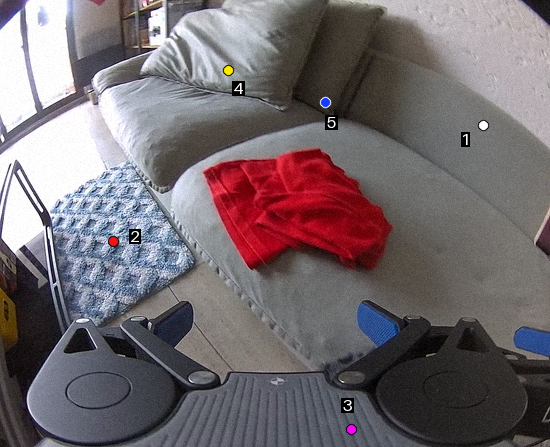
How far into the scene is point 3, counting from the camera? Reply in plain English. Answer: The camera is 4.2 centimeters from point 3.
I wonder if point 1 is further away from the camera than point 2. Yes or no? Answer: No
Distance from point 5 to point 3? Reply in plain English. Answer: About 86.2 centimeters.
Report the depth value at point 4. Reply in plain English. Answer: 69.6 centimeters, roughly.
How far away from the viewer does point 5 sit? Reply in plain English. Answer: The camera is 73.6 centimeters from point 5.
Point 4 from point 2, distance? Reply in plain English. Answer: That's roughly 70.2 centimeters.
